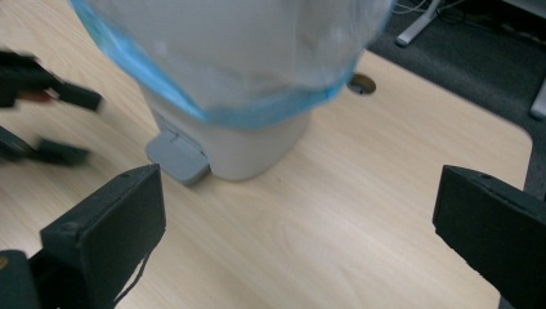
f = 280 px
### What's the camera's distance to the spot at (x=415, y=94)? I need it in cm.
43.2 cm

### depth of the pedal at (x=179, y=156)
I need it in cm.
29.9 cm

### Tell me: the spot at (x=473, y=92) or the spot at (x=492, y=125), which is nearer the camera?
The spot at (x=492, y=125)

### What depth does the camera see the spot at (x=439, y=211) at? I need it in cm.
8.8 cm

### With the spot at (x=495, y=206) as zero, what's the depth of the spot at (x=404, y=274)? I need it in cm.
21.2 cm

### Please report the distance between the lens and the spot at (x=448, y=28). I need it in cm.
170.7 cm

